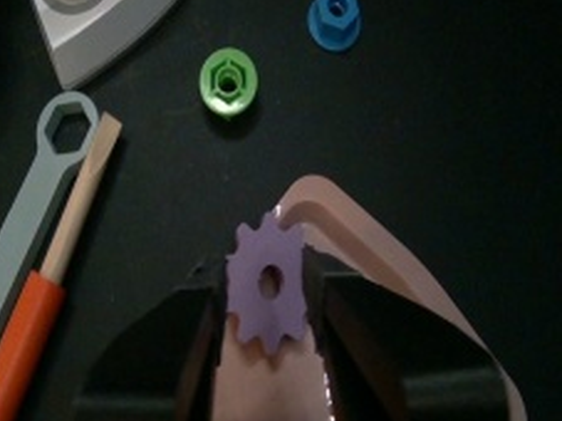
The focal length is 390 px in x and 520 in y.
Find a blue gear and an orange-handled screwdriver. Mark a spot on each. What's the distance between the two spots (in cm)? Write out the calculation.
Blue gear: pixel (332, 13), depth ≈ 24.8 cm
Orange-handled screwdriver: pixel (30, 365), depth ≈ 18.7 cm
Difference in the image plane ≈ 22.1 cm
Depth difference = 24.8 − 18.7 = 6.1 cm
Distance = √(difference in the image plane² + depth difference²) = √(22.1² + 6.1²) = 22.9 cm
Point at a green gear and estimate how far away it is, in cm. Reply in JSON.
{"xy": [226, 82], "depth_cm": 23.1}
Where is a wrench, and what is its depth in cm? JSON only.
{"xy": [16, 281], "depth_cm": 19.9}
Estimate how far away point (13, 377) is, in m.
0.18
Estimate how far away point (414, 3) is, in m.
0.25
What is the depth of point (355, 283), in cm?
10.9
